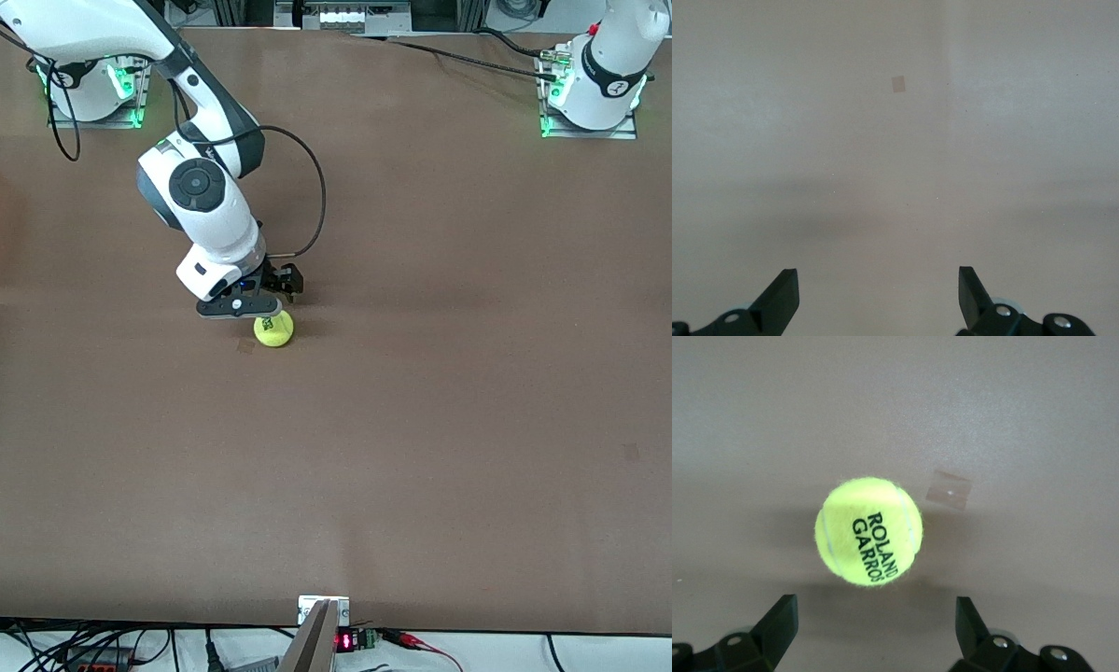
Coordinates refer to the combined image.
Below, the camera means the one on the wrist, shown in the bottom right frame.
Getting the TCP in line with the ball @ (x=869, y=532) takes 4 millimeters to the left and 47 millimeters up.
